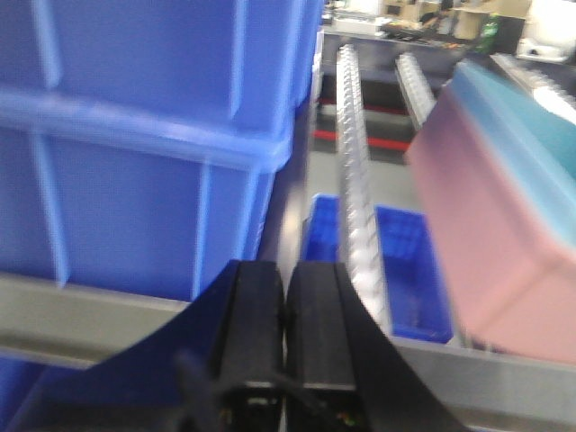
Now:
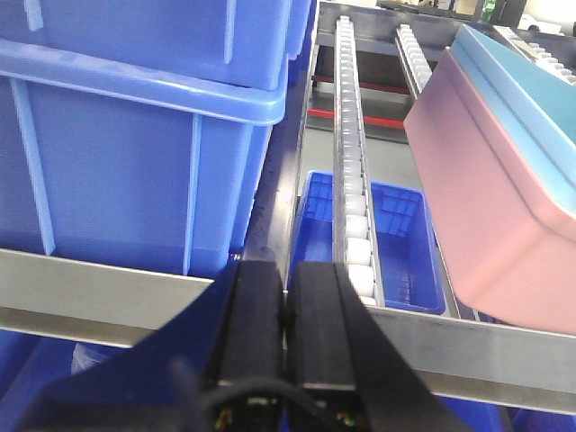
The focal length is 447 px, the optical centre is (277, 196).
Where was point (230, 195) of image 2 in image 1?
[237, 230]
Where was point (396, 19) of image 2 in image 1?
[396, 49]
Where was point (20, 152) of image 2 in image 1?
[40, 191]
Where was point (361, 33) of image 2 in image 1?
[362, 63]
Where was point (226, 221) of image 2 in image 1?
[233, 255]
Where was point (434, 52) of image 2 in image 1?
[434, 80]
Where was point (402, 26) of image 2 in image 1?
[402, 56]
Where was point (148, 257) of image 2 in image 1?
[158, 289]
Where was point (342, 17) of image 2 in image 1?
[343, 48]
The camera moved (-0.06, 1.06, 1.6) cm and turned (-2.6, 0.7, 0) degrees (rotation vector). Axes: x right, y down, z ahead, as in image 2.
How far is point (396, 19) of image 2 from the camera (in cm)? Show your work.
Match in image 1: (396, 49)
Lens distortion: small
With the camera's turn undone = (396, 49) rotated by (2.6, -0.7, 0) degrees = (392, 27)
Parallax in y = 27 - 19 = 8 px, too small to triangulate
Depth by eye ≈ 117.9 cm
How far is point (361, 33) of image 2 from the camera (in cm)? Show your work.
Match in image 1: (362, 63)
Lens distortion: small
With the camera's turn undone = (362, 63) rotated by (2.6, -0.7, 0) degrees = (358, 41)
Parallax in y = 41 - 33 = 8 px, too small to triangulate
Depth by eye ≈ 122.1 cm
